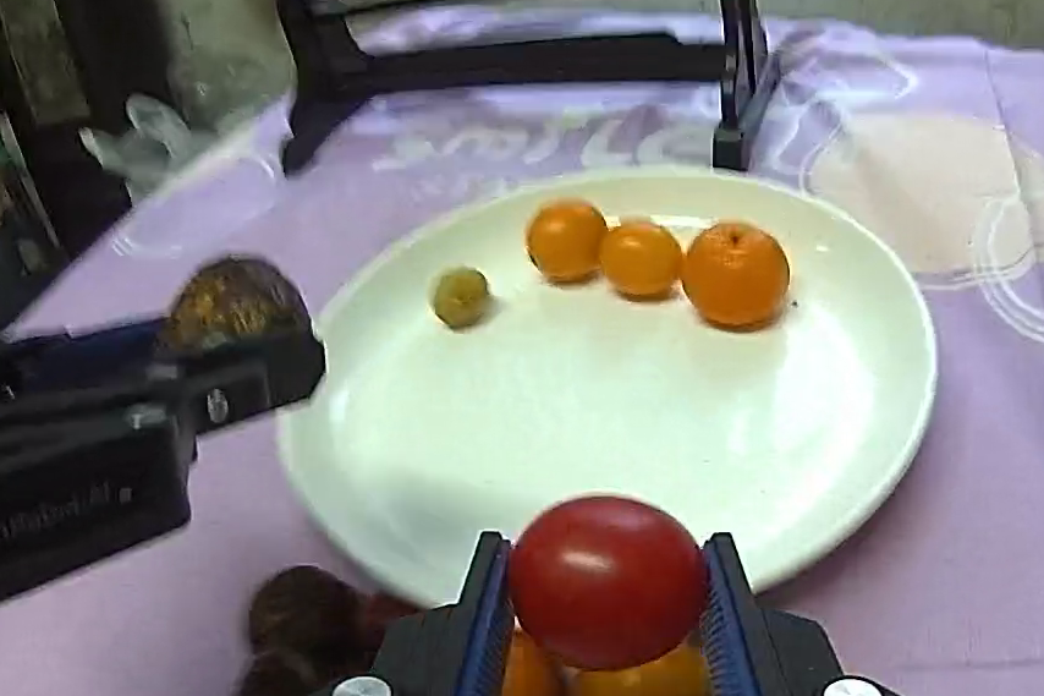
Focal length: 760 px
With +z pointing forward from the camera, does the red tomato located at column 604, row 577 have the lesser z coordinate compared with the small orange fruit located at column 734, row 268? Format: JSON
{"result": "yes"}
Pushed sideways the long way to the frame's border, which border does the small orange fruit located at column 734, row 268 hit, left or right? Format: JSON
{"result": "left"}
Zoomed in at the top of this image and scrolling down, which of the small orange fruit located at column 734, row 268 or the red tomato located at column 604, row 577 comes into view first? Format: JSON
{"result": "the small orange fruit"}
